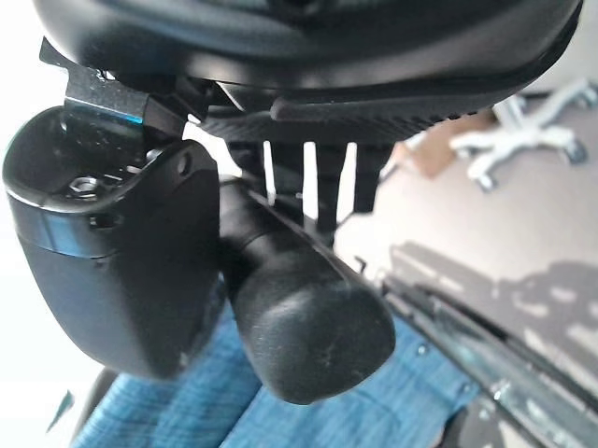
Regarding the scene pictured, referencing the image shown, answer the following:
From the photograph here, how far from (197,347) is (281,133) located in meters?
0.068

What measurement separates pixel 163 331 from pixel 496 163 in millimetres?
1114

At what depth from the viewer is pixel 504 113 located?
2.975 ft

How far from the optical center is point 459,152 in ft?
3.485

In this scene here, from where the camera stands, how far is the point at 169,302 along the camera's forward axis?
0.233 feet

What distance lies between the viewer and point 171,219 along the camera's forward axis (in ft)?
0.211

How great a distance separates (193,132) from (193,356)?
0.065m

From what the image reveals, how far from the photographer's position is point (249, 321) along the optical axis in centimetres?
6.9

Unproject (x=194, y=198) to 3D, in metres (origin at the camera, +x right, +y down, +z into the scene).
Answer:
(-0.025, -0.009, 0.069)

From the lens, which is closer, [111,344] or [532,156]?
[111,344]

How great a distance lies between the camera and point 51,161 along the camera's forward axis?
59 mm

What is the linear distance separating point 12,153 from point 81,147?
1.2cm

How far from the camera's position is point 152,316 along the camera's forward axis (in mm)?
68

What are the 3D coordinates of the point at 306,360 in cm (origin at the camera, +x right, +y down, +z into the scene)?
(0.2, 3.1, 6.7)

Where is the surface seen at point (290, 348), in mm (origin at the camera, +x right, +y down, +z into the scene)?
(-2, 27, 65)

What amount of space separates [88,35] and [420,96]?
6.2cm

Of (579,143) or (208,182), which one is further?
(579,143)

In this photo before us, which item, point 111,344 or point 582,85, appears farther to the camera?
point 582,85

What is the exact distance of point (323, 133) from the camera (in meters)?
0.079

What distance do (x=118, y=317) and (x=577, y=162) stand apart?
1.078 m

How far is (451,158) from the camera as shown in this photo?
108.7 cm
